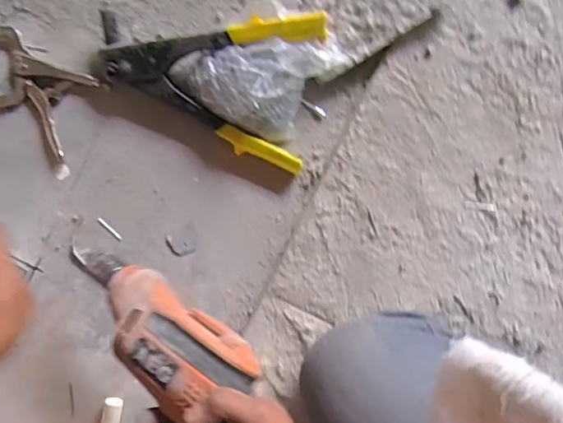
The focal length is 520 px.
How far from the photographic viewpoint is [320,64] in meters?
0.550

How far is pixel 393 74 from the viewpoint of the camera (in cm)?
57.3

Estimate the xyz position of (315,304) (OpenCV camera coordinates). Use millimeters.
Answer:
(37, 103, 577)

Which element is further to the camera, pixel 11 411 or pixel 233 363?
pixel 11 411

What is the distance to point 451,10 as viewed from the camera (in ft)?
1.866

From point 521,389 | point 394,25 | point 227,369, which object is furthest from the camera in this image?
point 394,25

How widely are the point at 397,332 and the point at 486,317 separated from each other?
0.521 ft

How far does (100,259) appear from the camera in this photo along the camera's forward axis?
492 mm

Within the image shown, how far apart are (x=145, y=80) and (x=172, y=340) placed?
0.293 meters

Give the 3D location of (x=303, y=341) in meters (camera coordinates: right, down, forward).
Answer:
(0.024, 0.143, 0.578)

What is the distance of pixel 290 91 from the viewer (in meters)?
0.551

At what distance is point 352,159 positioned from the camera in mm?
573

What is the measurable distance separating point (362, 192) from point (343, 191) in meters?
0.020

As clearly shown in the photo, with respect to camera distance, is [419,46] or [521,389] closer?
[521,389]

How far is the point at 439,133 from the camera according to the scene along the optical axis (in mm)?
575

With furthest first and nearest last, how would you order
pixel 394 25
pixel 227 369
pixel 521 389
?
1. pixel 394 25
2. pixel 227 369
3. pixel 521 389

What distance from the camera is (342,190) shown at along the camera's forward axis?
22.62 inches

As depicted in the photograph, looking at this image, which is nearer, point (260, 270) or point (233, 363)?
point (233, 363)

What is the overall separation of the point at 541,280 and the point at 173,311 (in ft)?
1.313

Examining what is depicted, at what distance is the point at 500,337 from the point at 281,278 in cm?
24.5

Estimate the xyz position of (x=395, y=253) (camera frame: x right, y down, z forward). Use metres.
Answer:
(0.124, 0.045, 0.578)

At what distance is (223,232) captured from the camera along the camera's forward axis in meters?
0.592

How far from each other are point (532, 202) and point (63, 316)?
53.6cm
